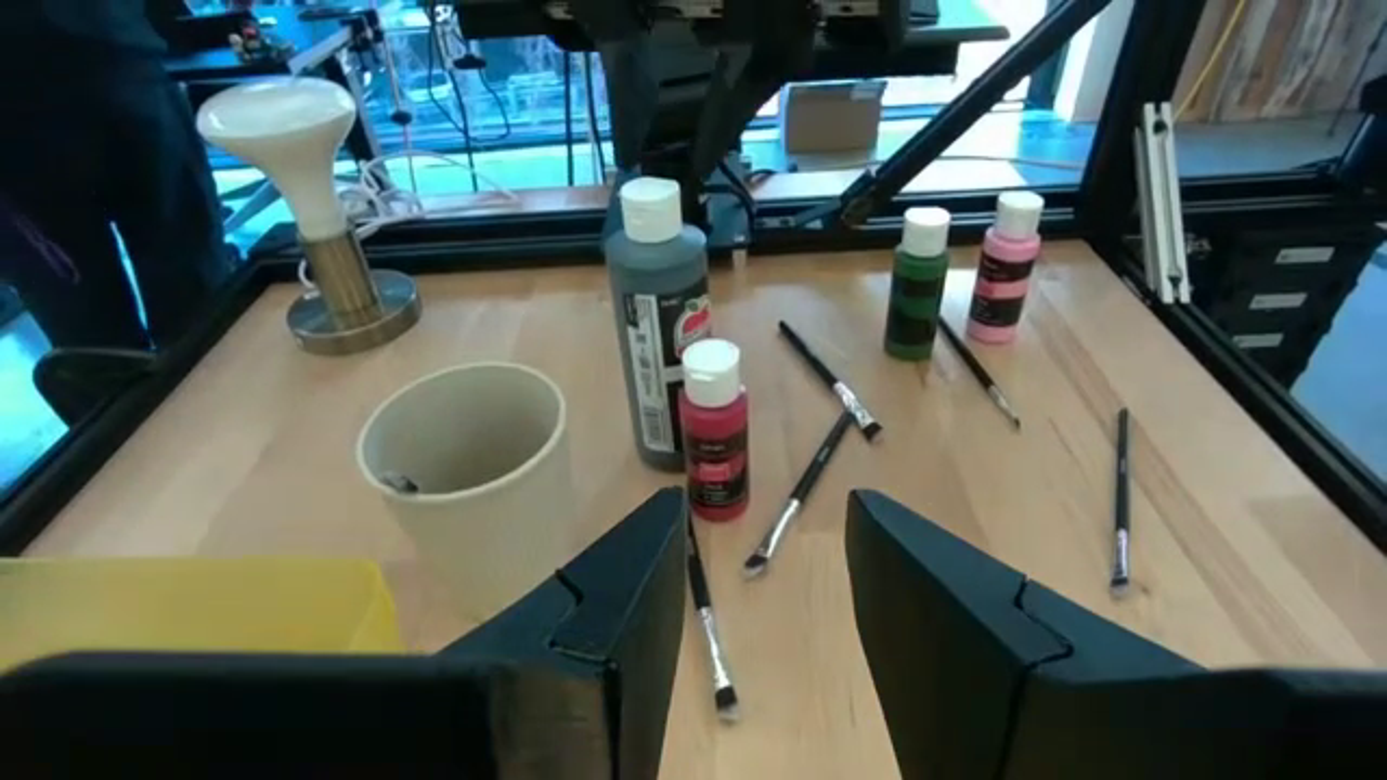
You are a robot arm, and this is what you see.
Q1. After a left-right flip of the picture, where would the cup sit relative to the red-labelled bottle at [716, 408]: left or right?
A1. right

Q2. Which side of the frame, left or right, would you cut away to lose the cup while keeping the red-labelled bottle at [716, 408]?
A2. left

